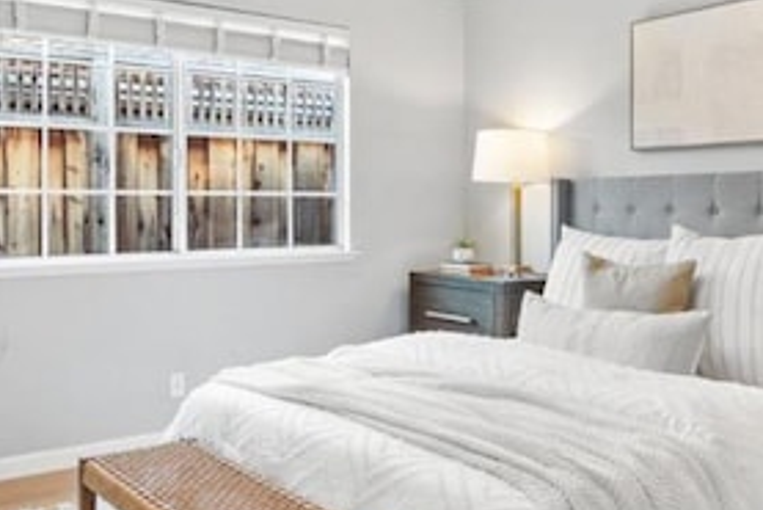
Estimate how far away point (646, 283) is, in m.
3.086
